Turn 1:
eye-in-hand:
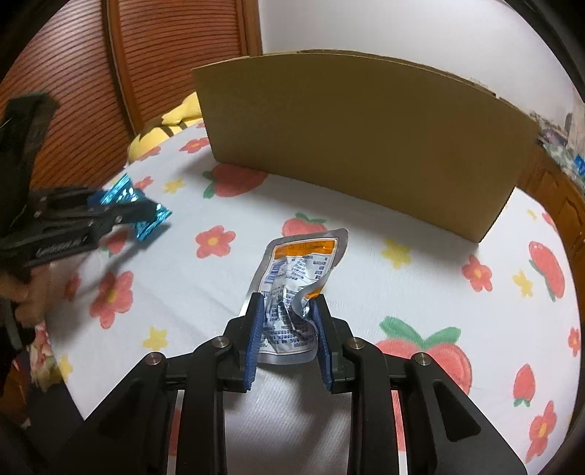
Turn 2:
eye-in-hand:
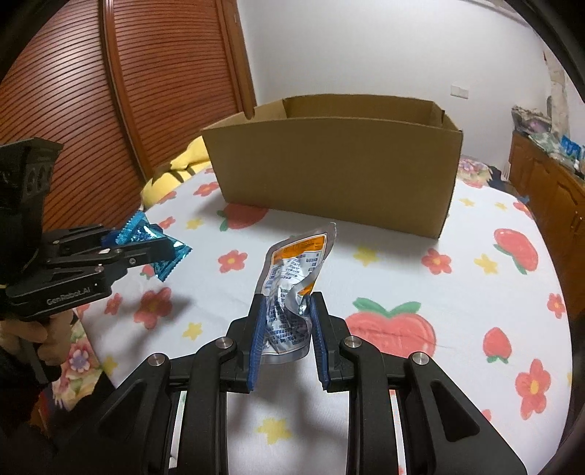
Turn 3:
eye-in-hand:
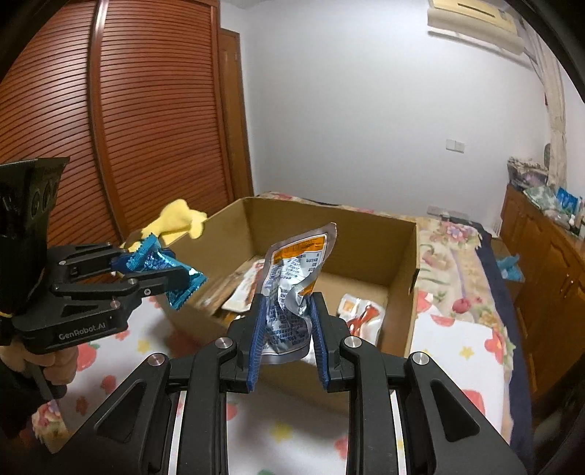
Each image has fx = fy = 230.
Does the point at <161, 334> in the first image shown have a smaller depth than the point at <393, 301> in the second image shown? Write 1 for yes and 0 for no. 1
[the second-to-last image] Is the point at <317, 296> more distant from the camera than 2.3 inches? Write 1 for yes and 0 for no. 1
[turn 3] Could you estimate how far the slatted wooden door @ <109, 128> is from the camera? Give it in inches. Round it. 22 inches
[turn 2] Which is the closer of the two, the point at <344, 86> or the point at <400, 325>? The point at <400, 325>
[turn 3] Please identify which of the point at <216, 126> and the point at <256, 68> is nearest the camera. The point at <216, 126>
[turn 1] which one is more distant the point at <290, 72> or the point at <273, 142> The point at <273, 142>
